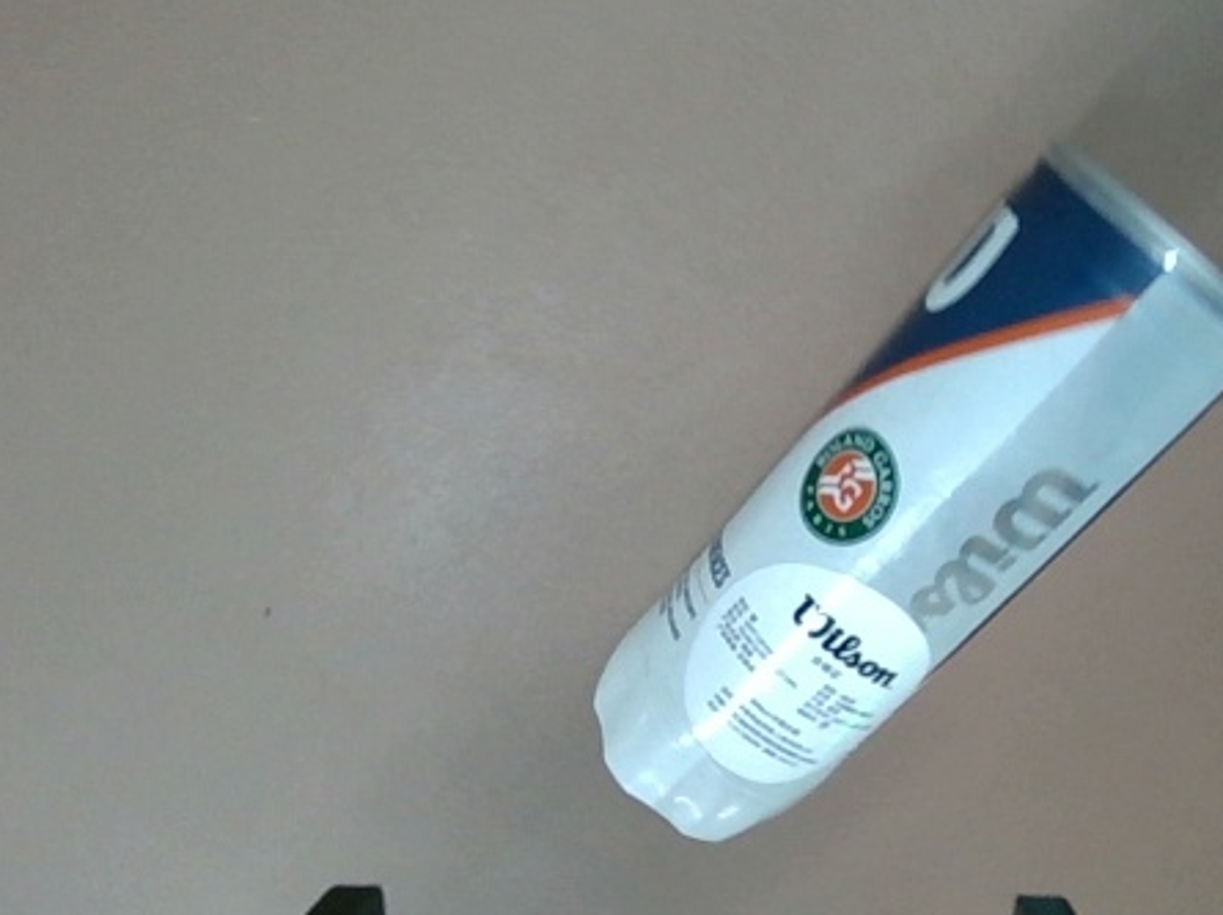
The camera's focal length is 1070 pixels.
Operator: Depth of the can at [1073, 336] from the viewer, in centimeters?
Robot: 24.0 centimeters
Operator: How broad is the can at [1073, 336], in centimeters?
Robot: 6.8 centimeters
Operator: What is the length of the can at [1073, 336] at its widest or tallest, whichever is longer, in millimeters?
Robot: 208 millimeters
